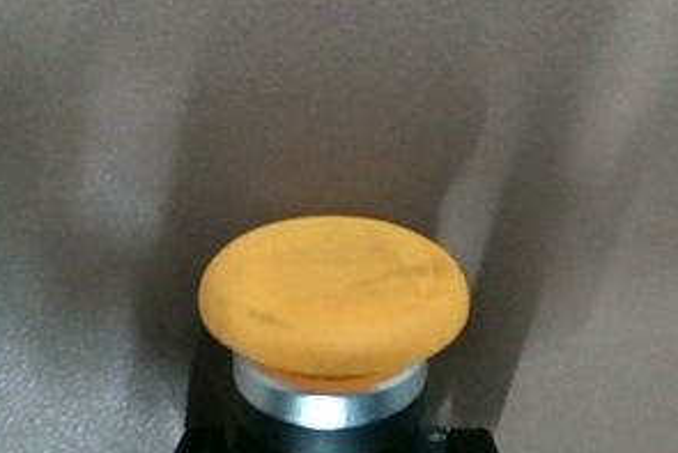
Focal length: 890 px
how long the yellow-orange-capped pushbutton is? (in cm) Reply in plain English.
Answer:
Maybe 3.8 cm.
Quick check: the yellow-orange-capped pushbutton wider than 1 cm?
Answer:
yes
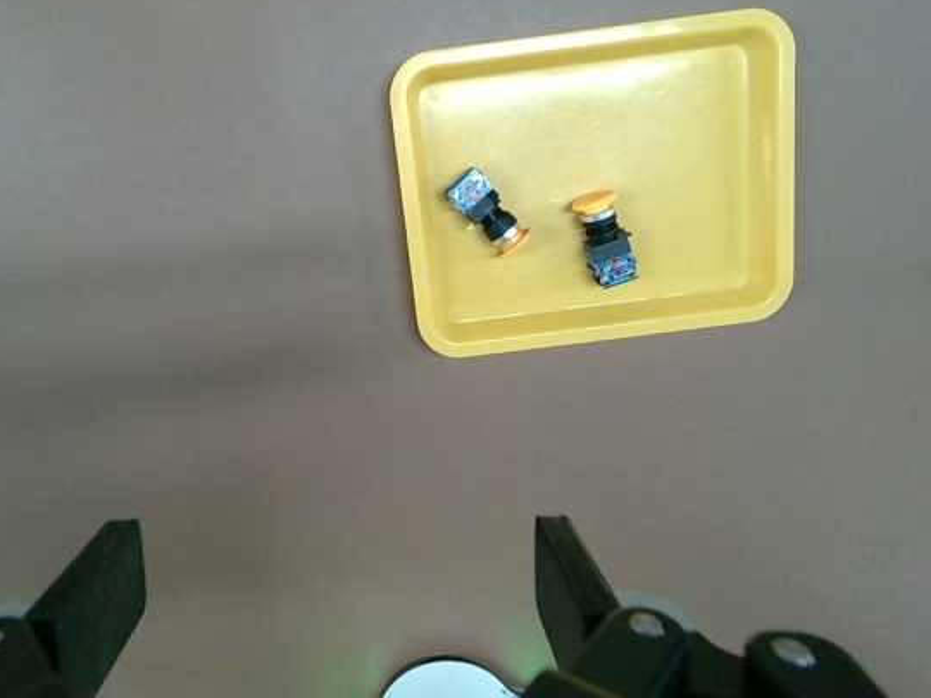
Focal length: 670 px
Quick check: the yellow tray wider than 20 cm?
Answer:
yes
